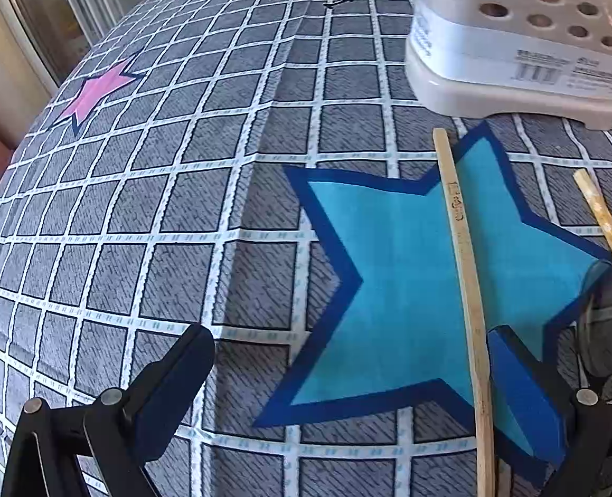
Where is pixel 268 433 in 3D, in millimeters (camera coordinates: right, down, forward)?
(-15, 67, 105)

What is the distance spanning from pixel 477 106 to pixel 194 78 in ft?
0.638

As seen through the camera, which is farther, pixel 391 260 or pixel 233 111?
pixel 233 111

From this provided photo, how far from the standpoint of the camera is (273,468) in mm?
99

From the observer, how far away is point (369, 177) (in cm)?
14.5

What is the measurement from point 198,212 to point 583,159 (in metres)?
0.211

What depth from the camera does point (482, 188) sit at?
0.436 ft

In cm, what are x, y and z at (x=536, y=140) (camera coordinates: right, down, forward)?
(12.6, -6.0, 14.0)

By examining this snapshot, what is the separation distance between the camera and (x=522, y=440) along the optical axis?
3.35 inches

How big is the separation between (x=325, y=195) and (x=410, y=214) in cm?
3.8

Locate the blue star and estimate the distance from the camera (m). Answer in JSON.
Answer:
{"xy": [399, 296], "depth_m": 0.119}

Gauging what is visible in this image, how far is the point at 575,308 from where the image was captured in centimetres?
10.1

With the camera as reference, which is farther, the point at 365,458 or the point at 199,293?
the point at 199,293

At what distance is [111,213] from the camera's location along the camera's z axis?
16.2 centimetres

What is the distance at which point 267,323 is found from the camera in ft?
0.404

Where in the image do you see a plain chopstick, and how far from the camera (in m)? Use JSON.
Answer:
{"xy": [468, 285], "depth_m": 0.113}

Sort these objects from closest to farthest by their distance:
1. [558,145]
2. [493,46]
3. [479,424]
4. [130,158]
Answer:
1. [479,424]
2. [493,46]
3. [558,145]
4. [130,158]

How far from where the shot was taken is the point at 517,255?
0.116 meters
